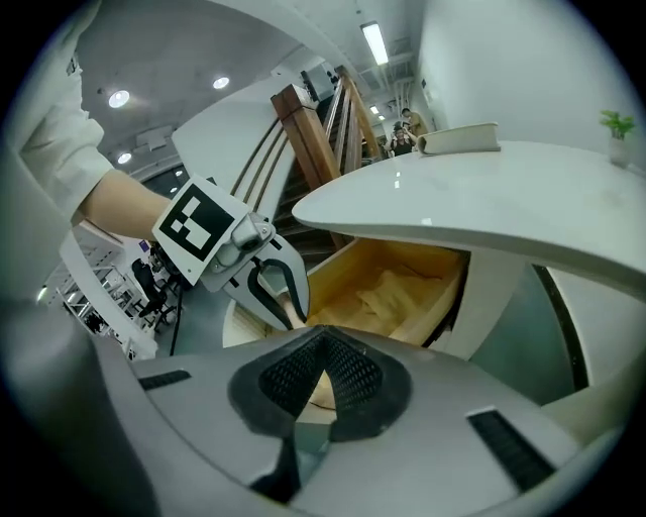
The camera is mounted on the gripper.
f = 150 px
- How much is the distance from the drawer at column 347, row 268 to the spot at column 241, row 299? Tell me briefly.
- I get 10.3 inches.
- How much is the distance from the spot at column 265, row 130 to the spot at column 266, row 188? Tell me briefly.
- I get 45.2 inches.
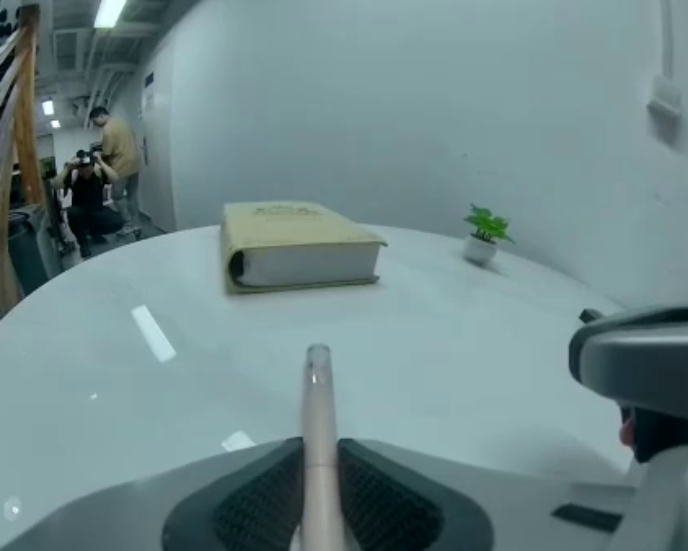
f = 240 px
- How much is the distance from the slim beige makeup pen at column 317, row 467 to the spot at column 212, row 222? Tell me briefly.
- I get 80.6 inches.
- How much is the distance from the spot at column 282, row 260 to the spot at column 395, row 395? Tell me briefly.
- I get 5.9 inches.
